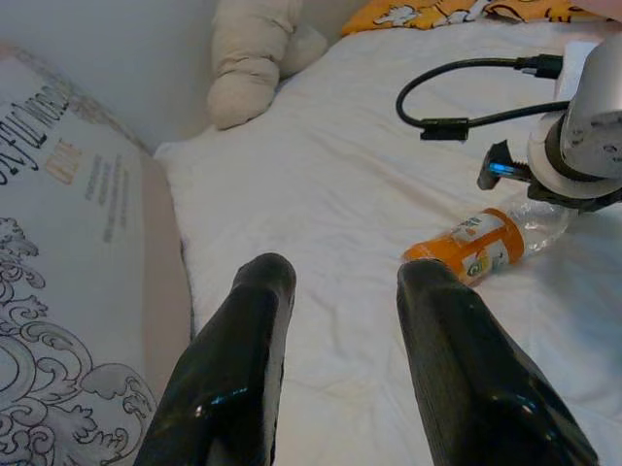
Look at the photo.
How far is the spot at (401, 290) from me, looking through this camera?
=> 10 centimetres from the camera.
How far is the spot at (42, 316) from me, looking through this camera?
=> 33 centimetres from the camera.
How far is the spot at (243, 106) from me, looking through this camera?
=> 102 centimetres from the camera.
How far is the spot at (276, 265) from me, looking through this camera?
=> 10 centimetres from the camera.
